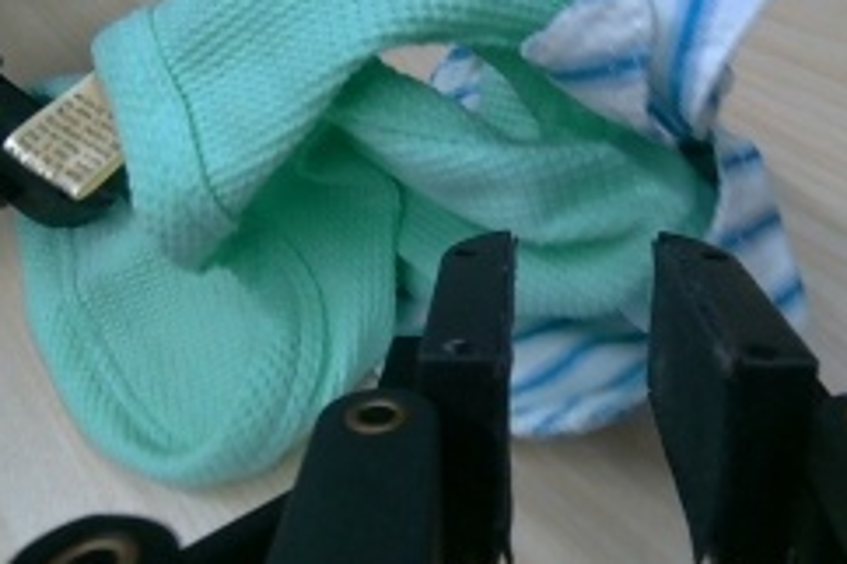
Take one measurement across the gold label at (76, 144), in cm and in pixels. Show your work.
Real size ≈ 2.6 cm
Edge pixels: (45, 105), (106, 182)
Size in the image = √((106 − 45)² + (182 − 105)²) = 98 px
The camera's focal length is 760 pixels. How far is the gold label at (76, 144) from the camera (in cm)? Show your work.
Depth = focal length × real size / size in the image = 760 × 2.6 / 98 = 20.2 cm
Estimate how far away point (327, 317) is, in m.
0.174
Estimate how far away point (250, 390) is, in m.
0.163
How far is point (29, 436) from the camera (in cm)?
18.6
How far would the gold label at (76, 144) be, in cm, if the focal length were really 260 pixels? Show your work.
Depth = focal length × real size / size in the image = 260 × 2.6 / 98 = 6.9 cm
